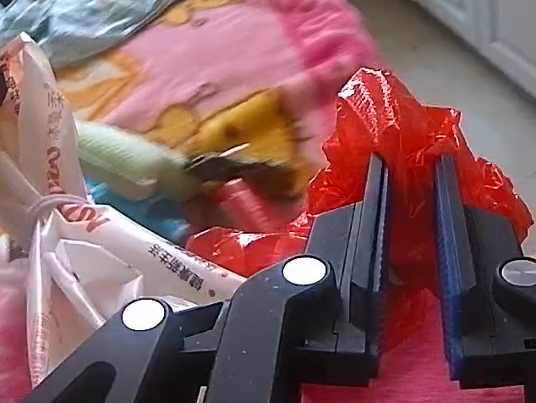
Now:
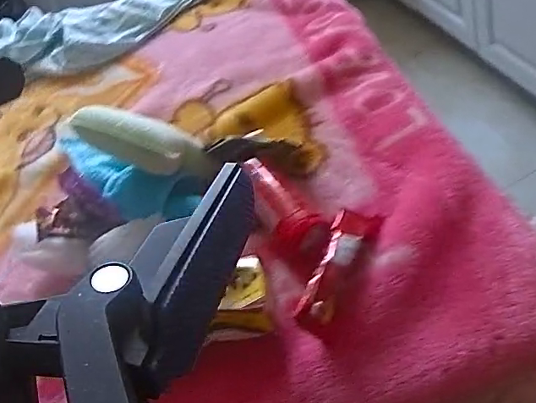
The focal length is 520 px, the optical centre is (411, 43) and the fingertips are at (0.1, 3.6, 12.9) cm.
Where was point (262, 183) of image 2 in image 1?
[243, 208]
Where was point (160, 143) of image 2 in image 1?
[133, 169]
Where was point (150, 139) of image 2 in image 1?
[123, 164]
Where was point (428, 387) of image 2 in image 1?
out of view
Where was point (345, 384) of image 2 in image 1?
out of view
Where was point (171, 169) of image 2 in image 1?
[144, 194]
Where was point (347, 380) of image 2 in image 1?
out of view
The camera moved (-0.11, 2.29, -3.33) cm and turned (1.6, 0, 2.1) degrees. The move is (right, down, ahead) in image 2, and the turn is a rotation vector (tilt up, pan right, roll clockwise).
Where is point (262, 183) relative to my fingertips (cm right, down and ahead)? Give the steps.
In image 1: (243, 208)
Lens distortion: too large to triangulate
Depth by eye ≈ 34.4 cm
Right of the camera ≈ -10.4 cm
Down from the camera ≈ 9.8 cm
Offset = (right, down, depth) - fingertips = (-10.4, 9.8, 34.4) - (0.1, 3.6, 12.9) = (-10.5, 6.2, 21.5) cm
Would closing now pinch that exact spot? no
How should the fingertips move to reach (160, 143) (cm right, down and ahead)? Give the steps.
In image 1: (133, 169)
Lens distortion: too large to triangulate
Depth by eye ≈ 29.4 cm
Right of the camera ≈ -15.7 cm
Down from the camera ≈ 6.3 cm
Offset = (right, down, depth) - fingertips = (-15.7, 6.3, 29.4) - (0.1, 3.6, 12.9) = (-15.8, 2.7, 16.5) cm
Would closing now pinch that exact spot? no
